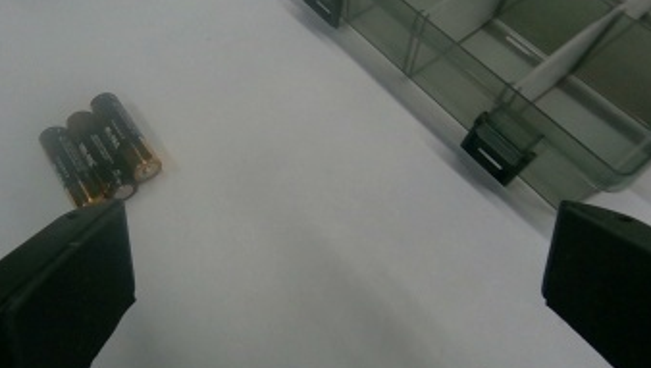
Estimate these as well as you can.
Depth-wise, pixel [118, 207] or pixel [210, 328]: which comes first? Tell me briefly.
I'd say pixel [118, 207].
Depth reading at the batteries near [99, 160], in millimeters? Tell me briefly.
Approximately 182 mm.
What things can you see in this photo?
There are some batteries and part of a clear plastic compartment box on a white surface, with two dark gripper fingers at the lower corners.
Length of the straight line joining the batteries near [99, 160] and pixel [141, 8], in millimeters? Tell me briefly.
I'd say 107 mm.
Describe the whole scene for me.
The camera looks down at a plain white surface between two dark gripper fingers. A small group of cylindrical batteries lies on the left, and a see-through plastic box with dividers and dark latches reaches in from the upper right. The space between them is empty.
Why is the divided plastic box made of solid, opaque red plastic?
It isn't red or opaque; the box is see-through with a greyish-green look.
